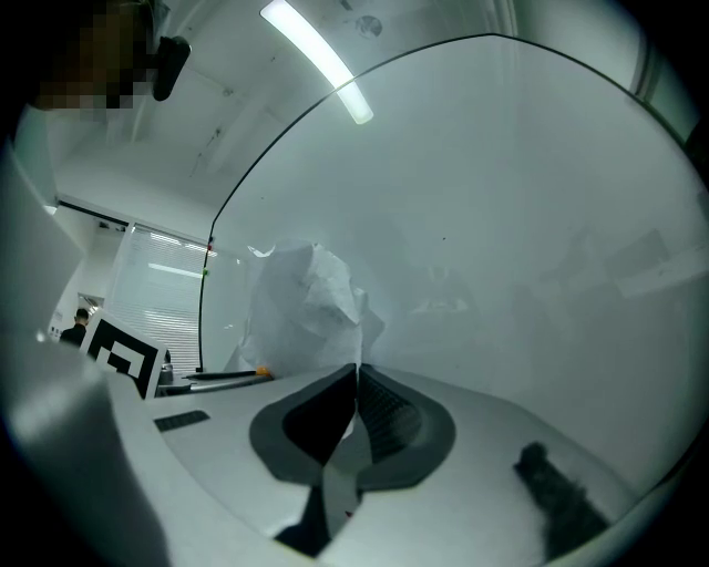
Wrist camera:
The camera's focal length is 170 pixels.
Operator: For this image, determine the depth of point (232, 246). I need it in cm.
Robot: 33.9 centimetres
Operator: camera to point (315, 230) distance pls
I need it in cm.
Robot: 18.1 centimetres
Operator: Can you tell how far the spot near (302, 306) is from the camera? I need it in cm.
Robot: 14.9 centimetres
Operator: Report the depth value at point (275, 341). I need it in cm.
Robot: 16.9 centimetres
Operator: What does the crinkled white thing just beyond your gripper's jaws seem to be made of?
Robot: It seems to be made of thin, crumpled paper.
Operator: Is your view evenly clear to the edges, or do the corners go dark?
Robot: The corners go dark.
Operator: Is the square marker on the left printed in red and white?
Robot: No, it's black and white.
